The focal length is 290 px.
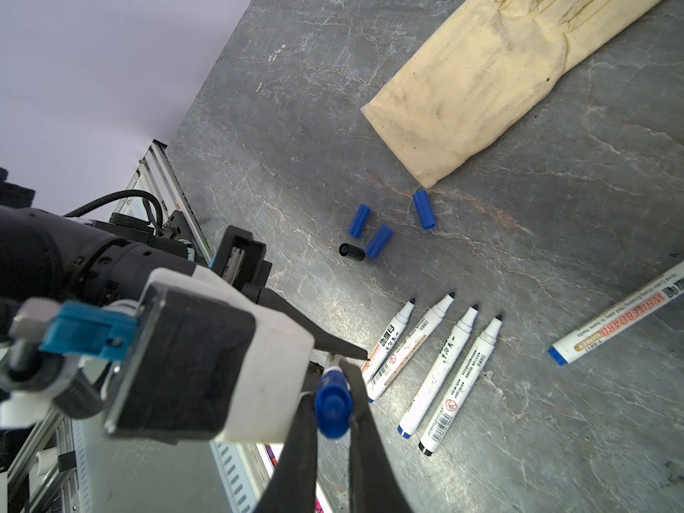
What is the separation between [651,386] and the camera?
0.650ft

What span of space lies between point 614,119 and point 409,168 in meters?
0.155

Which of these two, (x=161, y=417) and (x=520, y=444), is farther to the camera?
(x=520, y=444)

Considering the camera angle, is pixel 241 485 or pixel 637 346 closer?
pixel 637 346

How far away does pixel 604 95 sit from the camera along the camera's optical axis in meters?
0.231

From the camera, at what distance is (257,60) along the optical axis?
18.46 inches

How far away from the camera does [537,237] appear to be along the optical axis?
0.240 m

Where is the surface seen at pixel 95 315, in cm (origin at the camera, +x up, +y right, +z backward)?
(-1.3, -6.0, -6.8)

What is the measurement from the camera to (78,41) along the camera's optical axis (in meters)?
0.443

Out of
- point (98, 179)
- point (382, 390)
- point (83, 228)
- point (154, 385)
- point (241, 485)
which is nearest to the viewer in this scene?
point (154, 385)

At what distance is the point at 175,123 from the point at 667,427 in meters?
0.785

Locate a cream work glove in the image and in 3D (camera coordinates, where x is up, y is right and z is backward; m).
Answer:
(492, 80), at (0.151, 0.137, -0.265)

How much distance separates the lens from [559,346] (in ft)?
0.702

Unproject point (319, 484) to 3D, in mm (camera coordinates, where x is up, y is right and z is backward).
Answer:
(-217, -24, -298)

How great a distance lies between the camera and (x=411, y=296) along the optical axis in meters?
0.283

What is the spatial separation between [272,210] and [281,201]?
0.065ft

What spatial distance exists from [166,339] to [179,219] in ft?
1.646

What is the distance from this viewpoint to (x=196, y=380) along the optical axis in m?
0.067
